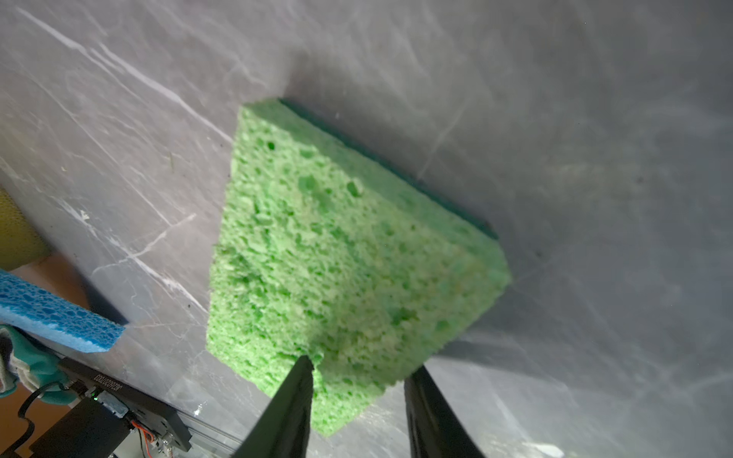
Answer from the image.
Horizontally, the blue sponge located at [82, 331] is offset from the gripper to the left.
The TCP, moving up or down in the tool frame to center on the green sponge located at [352, 275], needs to go 4.4 centimeters up.
The gripper's remaining advance to be level with the blue sponge located at [82, 331] is 6.4 centimeters.
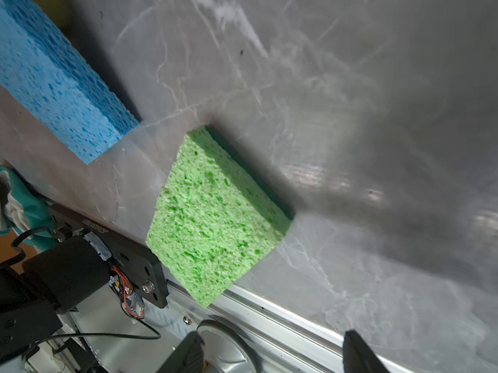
Horizontally, the blue sponge located at [0, 26] is offset from the gripper to the left.
The TCP, moving up or down in the tool frame to center on the blue sponge located at [0, 26], needs to go 10.8 centimeters up.
The gripper's remaining advance to be level with the blue sponge located at [0, 26] is 9.3 centimeters.
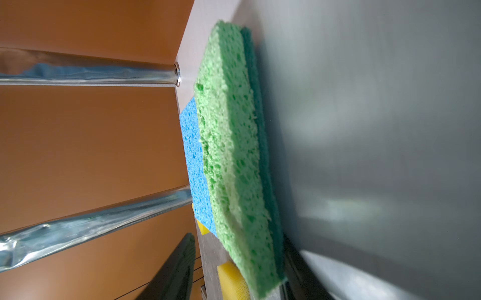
Horizontally, the blue sponge located at [189, 121] is offset from the gripper to the left.
The TCP, moving up or down in the tool frame to center on the green sponge located at [244, 208], needs to go 3.0 centimeters up.
The gripper's remaining advance to be level with the blue sponge located at [189, 121] is 10.6 centimeters.
